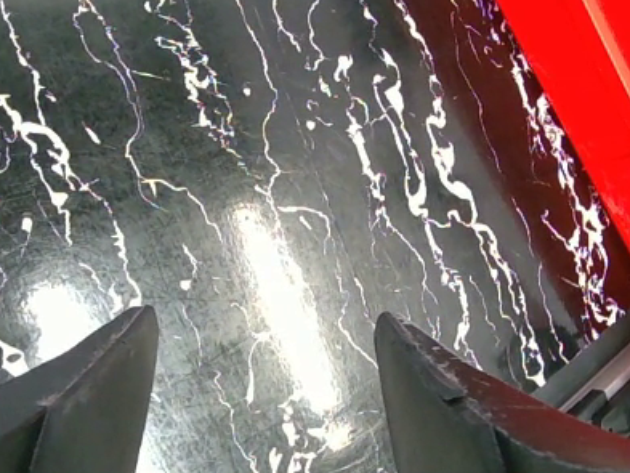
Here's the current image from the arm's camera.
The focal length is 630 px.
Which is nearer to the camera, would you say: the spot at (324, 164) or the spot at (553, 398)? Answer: The spot at (324, 164)
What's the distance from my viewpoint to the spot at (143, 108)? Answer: 346 mm
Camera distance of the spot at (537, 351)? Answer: 513 mm
